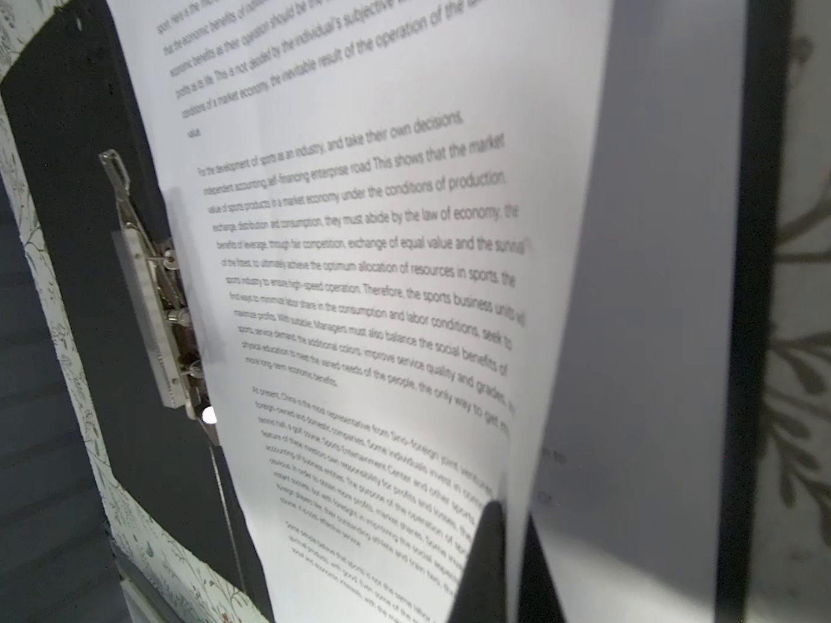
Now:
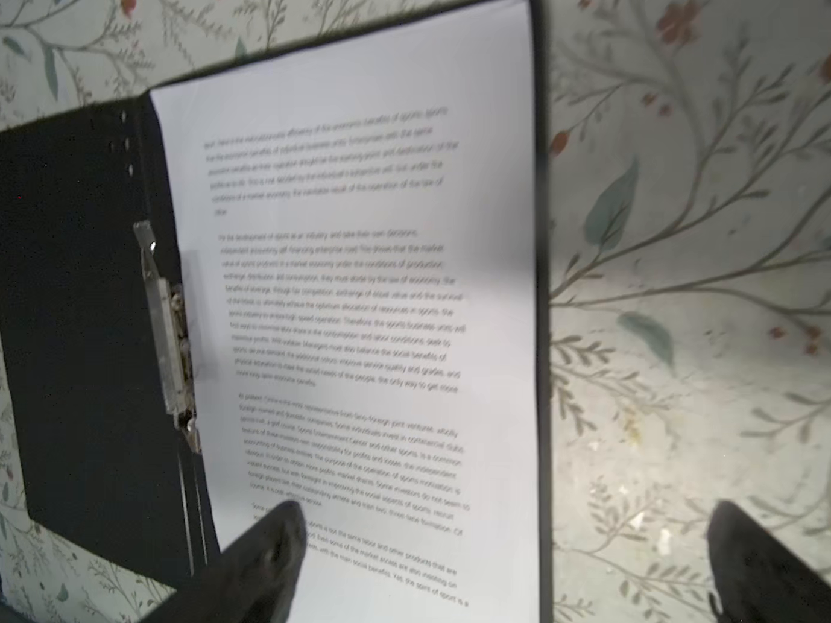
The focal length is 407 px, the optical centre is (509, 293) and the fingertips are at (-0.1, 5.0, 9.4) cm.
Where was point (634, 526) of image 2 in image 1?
out of view
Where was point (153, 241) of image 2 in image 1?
[127, 178]
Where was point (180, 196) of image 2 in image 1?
[149, 116]
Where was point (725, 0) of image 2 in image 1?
out of view
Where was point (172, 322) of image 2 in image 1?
[156, 289]
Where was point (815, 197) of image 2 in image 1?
out of view
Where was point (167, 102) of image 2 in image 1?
out of view
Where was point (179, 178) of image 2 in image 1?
[142, 88]
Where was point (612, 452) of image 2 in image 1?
out of view
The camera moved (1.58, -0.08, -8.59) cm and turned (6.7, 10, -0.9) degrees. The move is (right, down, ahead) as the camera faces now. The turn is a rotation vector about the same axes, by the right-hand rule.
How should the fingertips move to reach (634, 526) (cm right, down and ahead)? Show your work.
Match in image 1: out of view, so can't triangulate
Estimated depth ≈ 15.8 cm
Right of the camera ≈ 4.9 cm
Down from the camera ≈ 8.5 cm
Offset = (right, down, depth) − fingertips = (4.9, 8.5, 15.8) − (-0.1, 5.0, 9.4) = (5.0, 3.5, 6.4) cm
Between the fingers? no
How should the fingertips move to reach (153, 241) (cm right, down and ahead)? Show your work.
Match in image 1: (127, 178)
Lens distortion: small
With the camera's turn undone = (127, 178) rotated by (-6.7, -10, 0.9) degrees = (-17, 202)
Disparity in x = -17 − 153 = -170 px
Pixels from centre = -17 − 509 = -526 px
Depth = (focal length × move right − pixels from centre × move ahead) / disparity = (407 × 1.58 − (-526) × (-8.59)) / (-170) = (643.06 − 4518.34) / (-170) = -3875.28 / (-170) = 22.8 cm
Right of the camera ≈ -20.0 cm
Down from the camera ≈ -2.7 cm
Offset = (right, down, depth) − fingertips = (-20.0, -2.7, 22.8) − (-0.1, 5.0, 9.4) = (-19.9, -7.7, 13.4) cm
Between the fingers? no
